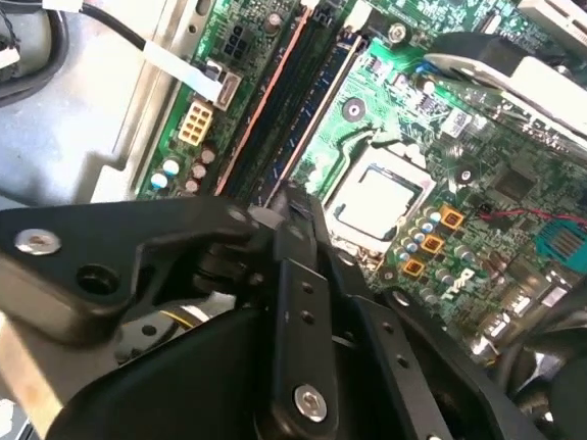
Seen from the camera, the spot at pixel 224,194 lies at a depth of 207 mm.
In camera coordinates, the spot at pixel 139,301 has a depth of 89 mm.
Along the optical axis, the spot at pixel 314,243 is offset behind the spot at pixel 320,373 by 60 mm.
